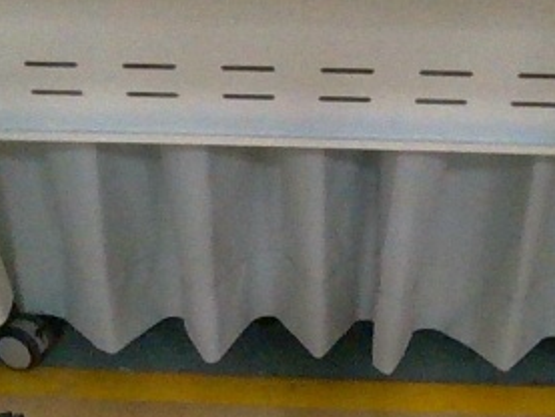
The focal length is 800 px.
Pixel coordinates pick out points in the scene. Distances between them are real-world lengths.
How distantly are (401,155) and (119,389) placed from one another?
16.07 inches

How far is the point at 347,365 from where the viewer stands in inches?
37.38

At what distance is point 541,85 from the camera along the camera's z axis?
0.765 meters

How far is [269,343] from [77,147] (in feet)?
1.109

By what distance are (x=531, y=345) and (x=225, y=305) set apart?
0.364 m

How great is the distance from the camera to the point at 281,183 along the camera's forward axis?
86.5cm

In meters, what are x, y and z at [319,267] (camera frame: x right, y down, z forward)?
(0.046, 0.066, 0.880)

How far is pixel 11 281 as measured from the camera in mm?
934

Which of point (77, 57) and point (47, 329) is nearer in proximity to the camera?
point (77, 57)

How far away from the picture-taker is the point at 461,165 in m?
0.848

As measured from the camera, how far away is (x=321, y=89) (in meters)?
0.779

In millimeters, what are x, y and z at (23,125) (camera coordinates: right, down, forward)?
(-251, -82, 791)

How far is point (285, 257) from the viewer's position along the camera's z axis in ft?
2.957

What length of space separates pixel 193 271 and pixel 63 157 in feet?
0.607

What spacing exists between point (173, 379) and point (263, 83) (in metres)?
0.366

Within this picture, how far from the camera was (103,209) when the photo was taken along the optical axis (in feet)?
2.820

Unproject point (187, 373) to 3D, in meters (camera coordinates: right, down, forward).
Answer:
(-0.106, 0.194, 0.929)

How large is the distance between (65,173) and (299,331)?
32.2cm

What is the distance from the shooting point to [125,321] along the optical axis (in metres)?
0.926
